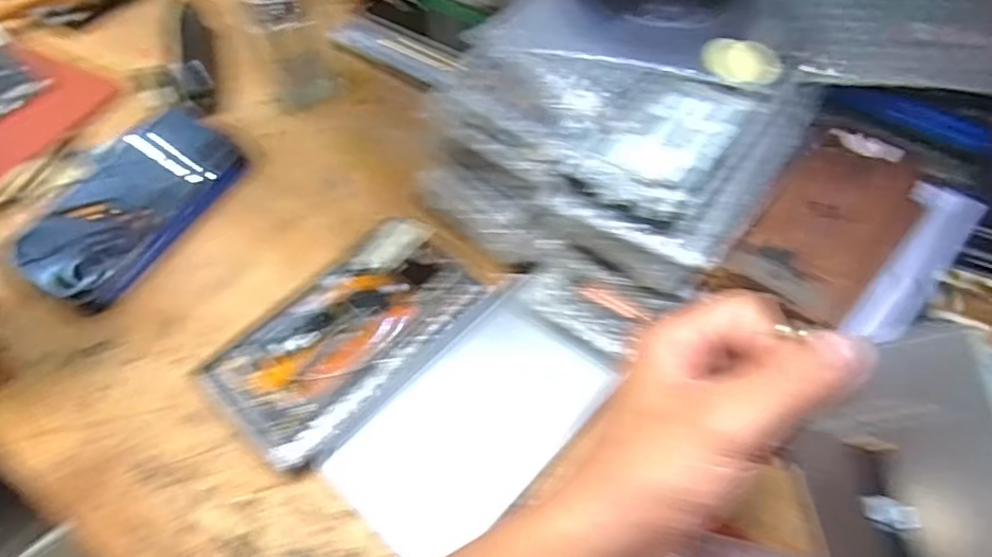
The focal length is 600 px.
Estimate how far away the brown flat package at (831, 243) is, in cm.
35.8
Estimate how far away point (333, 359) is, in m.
0.386
